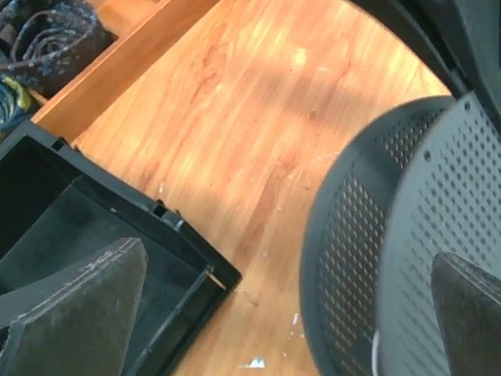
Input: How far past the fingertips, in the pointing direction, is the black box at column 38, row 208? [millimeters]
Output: The black box at column 38, row 208 is 157 millimeters ahead.
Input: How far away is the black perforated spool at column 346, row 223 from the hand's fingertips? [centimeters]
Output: Close to 10.8 centimeters.
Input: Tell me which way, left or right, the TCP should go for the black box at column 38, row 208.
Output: For the black box at column 38, row 208, it's left.
